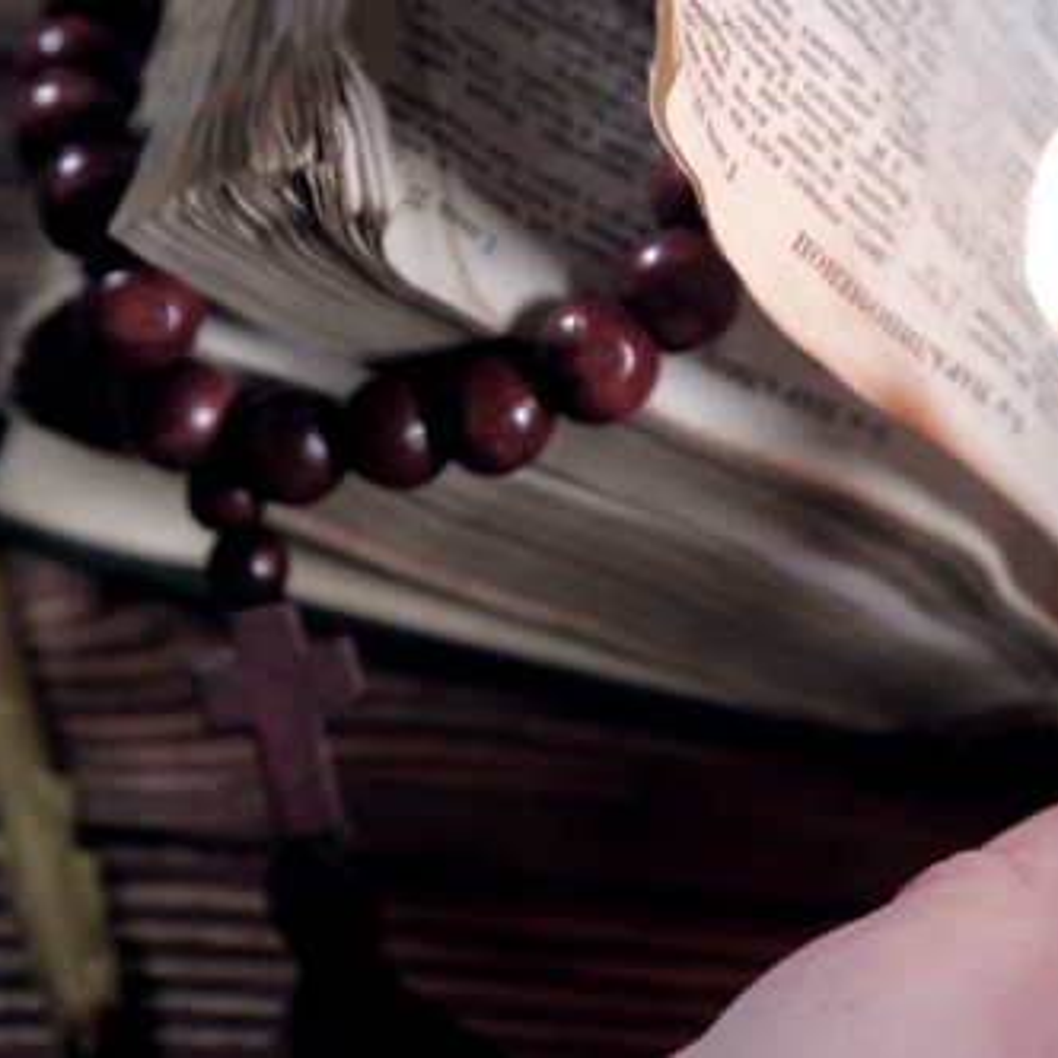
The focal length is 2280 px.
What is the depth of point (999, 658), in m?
0.297
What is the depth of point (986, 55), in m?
0.264
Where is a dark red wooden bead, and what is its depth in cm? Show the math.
Location: (594, 361)
Endpoints: (556, 310), (632, 409)
Span in the image = √((632 − 556)² + (409 − 310)²) = 125 px
Physical span ≈ 1.4 cm
Distance = focal length × physical span ÷ span in the image = 2280 × 1.4 ÷ 125 = 25.5 cm
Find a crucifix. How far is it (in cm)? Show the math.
Location: (285, 712)
Endpoints: (259, 607), (313, 833)
Span in the image = √((313 − 259)² + (833 − 607)²) = 232 px
Physical span ≈ 2.8 cm
Distance = focal length × physical span ÷ span in the image = 2280 × 2.8 ÷ 232 = 27.5 cm
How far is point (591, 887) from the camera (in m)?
0.305
